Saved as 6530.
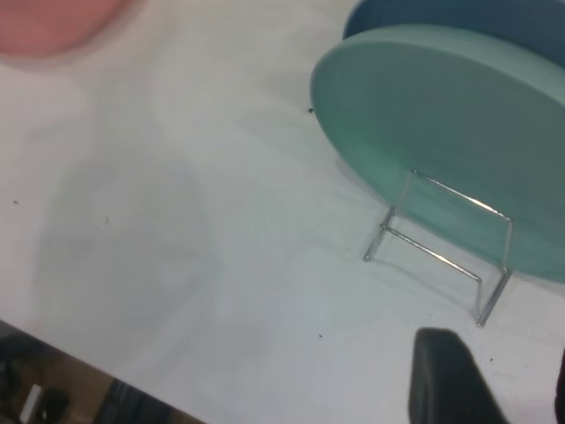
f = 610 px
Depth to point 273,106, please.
That's 19.0 inches.
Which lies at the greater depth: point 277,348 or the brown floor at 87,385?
Probably the brown floor at 87,385.
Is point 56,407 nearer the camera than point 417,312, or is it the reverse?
point 417,312
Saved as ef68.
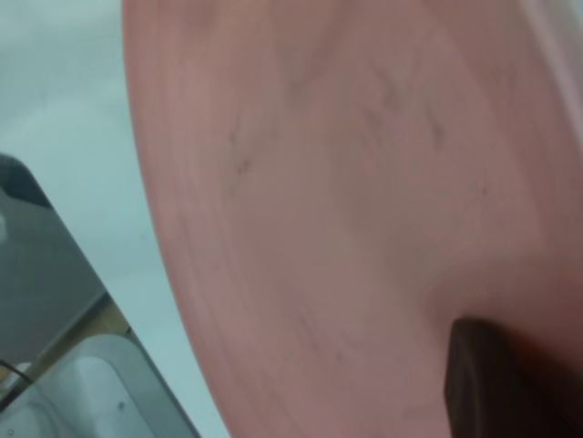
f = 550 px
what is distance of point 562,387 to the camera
About 4.3 inches.
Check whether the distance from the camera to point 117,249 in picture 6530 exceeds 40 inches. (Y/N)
N
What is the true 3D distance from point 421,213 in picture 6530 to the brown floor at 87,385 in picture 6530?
Just about 47.6 inches.
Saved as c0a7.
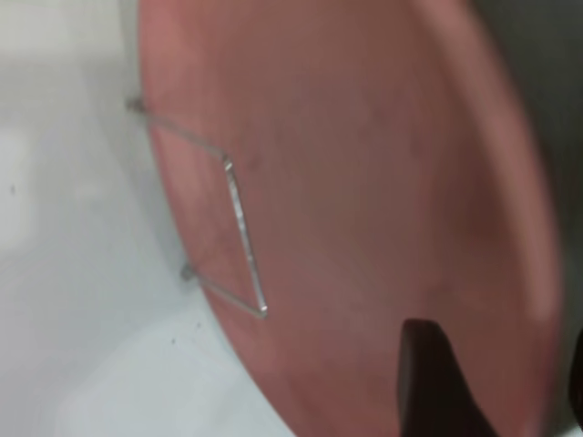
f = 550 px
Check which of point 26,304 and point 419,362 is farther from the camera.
It would be point 26,304.
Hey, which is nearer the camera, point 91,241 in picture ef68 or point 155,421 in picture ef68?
Point 91,241 in picture ef68, I think.
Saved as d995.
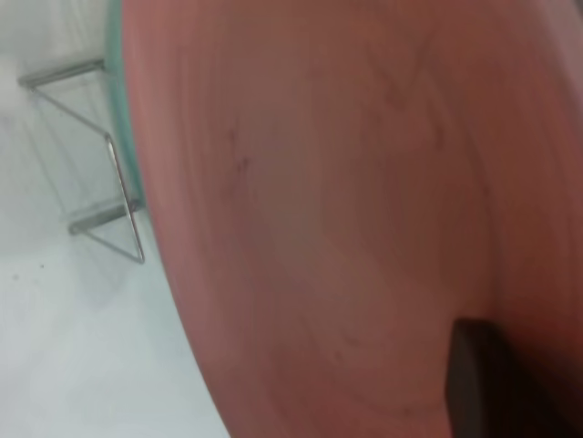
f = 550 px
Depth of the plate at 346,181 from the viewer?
Depth: 6.9 inches.
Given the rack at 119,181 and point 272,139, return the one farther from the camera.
The more distant is the rack at 119,181.
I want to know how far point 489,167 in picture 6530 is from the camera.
It's about 12.9 inches away.
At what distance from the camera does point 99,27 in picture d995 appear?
The depth is 12.1 inches.
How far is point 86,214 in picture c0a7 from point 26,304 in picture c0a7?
~1.9 inches
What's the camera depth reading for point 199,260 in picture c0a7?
11.1 inches or so.
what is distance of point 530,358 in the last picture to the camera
4.8 inches, roughly.
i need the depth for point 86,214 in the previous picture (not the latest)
Point 86,214 in the previous picture (not the latest) sits about 10.3 inches away.
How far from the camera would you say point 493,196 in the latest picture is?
I'd say 4.9 inches.
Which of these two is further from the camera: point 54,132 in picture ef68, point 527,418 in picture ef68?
Farther: point 54,132 in picture ef68
